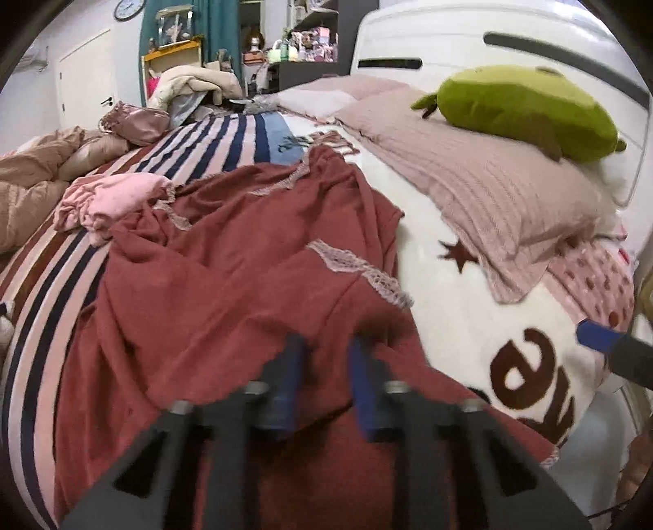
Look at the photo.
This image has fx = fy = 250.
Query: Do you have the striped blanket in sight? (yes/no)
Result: yes
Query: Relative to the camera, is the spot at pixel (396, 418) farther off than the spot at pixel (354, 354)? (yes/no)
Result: no
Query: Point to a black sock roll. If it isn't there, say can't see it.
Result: can't see it
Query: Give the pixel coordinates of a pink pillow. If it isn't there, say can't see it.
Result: (482, 188)
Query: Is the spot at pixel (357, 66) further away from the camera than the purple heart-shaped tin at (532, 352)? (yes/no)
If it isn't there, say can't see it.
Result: can't see it
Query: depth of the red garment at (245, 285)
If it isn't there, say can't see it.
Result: 16 cm
